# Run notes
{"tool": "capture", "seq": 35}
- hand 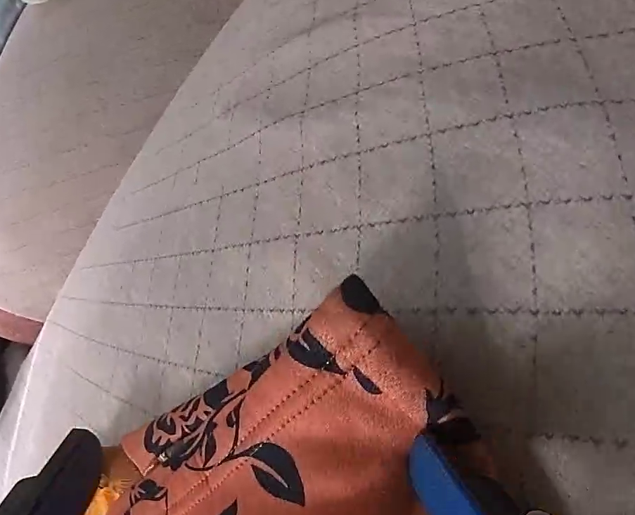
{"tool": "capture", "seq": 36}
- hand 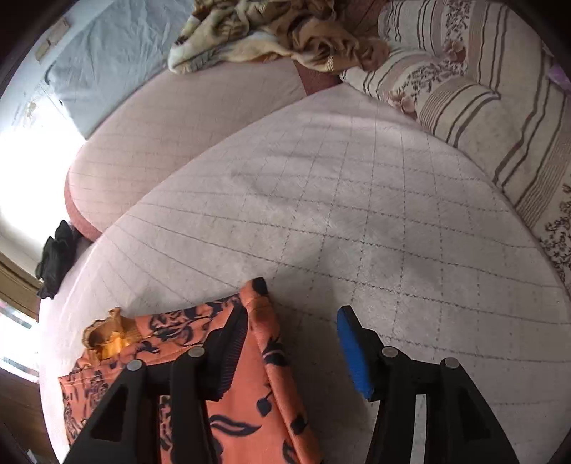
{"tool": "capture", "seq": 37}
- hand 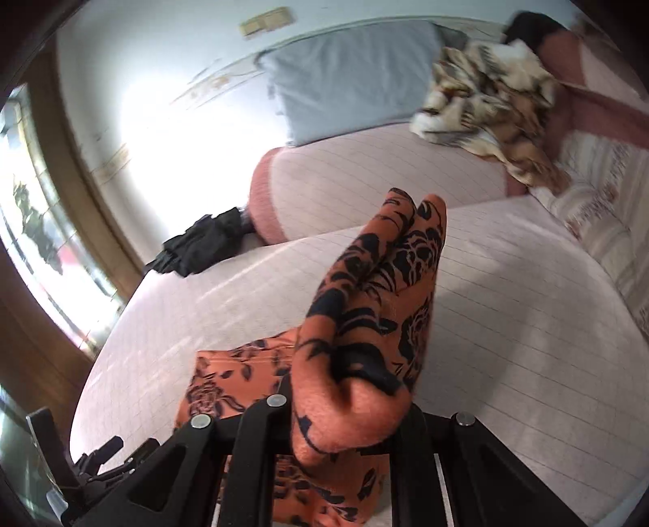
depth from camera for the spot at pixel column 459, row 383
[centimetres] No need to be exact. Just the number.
26
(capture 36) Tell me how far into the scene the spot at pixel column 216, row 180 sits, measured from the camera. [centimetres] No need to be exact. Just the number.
30
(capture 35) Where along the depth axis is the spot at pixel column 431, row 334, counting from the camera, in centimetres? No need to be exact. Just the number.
14
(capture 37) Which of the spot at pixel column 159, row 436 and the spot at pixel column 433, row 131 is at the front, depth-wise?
spot at pixel column 159, row 436
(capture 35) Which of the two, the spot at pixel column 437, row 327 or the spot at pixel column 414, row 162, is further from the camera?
spot at pixel column 414, row 162
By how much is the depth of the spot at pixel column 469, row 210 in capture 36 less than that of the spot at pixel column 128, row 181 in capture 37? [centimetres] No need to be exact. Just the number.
69
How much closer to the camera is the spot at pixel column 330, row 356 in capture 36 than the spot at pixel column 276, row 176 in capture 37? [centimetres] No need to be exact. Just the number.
49
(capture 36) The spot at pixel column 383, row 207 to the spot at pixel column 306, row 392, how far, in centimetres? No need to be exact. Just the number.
17
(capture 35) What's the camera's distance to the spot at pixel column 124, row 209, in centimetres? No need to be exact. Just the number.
38
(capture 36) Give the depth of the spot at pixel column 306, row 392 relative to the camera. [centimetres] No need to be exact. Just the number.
14
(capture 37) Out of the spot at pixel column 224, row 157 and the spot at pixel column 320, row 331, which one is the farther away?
spot at pixel column 224, row 157
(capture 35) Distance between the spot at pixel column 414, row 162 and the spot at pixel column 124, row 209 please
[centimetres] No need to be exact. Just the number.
31
